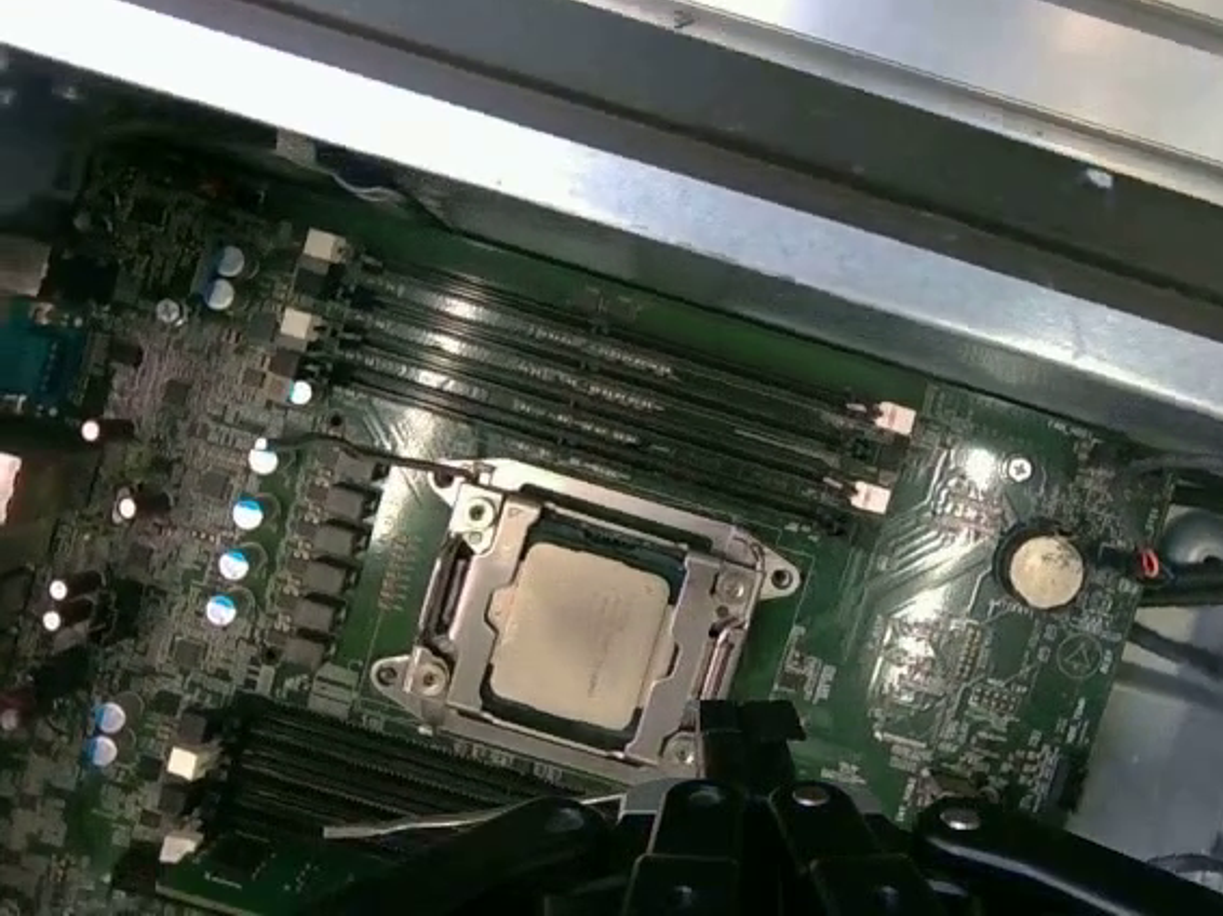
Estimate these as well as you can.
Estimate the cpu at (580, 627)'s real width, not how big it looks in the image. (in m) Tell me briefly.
A gripper closing on the cpu at (580, 627) needs an opening of about 0.04 meters.
